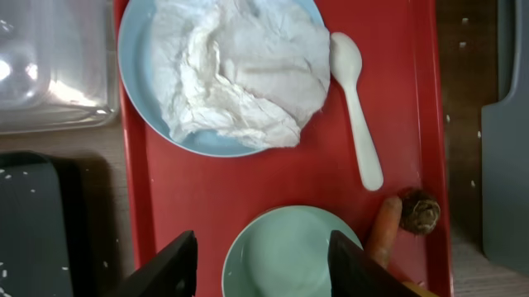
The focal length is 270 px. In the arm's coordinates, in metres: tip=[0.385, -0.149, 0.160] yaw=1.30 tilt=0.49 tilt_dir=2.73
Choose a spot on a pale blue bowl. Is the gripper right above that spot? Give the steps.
Pale blue bowl: at (204, 143)
Going straight down, the gripper lands at: (251, 189)
Gap right in the image ≈ -0.042 m
Gap up in the image ≈ 0.042 m
Image right, in the arm's axes = (cos(yaw), sin(yaw)) = (cos(1.30), sin(1.30)) = (0.267, 0.964)
Image up, in the arm's axes = (-sin(yaw), cos(yaw)) = (-0.964, 0.267)
Move = gap right · image right + gap up · image up = -0.042 · (0.267, 0.964) + 0.042 · (-0.964, 0.267) = (-0.052, -0.029) m
New position = tip + move = (0.385, -0.149) + (-0.052, -0.029) = (0.333, -0.178) m
Distance to move = √((-0.052)² + (-0.029)²) = 0.060 m
Lined up (within 0.02 m)? 0.060 ≥ 0.02, so no
